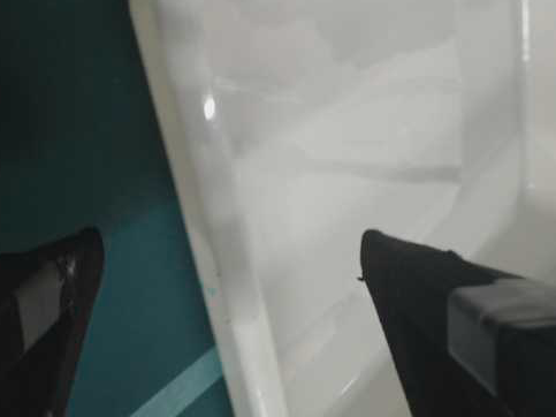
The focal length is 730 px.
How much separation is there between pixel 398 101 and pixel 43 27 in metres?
0.162

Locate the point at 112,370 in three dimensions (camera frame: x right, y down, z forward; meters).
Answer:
(-0.046, 0.045, 0.200)

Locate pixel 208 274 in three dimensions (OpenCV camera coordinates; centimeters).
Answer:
(-2.0, 1.9, 21.2)

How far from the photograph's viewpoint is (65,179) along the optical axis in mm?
181

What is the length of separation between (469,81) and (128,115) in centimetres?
20.1

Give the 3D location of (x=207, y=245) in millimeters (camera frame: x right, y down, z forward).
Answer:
(-20, 11, 207)

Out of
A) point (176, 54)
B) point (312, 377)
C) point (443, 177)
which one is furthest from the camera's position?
point (443, 177)

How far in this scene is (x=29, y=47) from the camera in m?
0.169

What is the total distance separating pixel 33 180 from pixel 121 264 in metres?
0.036

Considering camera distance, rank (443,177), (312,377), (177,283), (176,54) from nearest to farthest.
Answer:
(176,54), (177,283), (312,377), (443,177)

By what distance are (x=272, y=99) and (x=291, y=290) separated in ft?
0.223

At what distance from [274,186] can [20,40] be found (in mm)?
99

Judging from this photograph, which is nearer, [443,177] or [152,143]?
[152,143]

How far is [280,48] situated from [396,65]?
74mm

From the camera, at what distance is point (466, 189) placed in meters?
0.360

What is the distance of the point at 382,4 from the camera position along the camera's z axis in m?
0.277

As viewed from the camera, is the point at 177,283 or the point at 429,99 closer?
the point at 177,283

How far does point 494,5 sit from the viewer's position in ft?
1.164

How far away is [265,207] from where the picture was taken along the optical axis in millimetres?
239

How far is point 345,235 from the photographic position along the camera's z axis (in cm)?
27.9

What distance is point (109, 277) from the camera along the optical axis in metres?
0.196

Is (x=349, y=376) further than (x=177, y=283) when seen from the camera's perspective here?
Yes

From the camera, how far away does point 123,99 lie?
19.2 cm
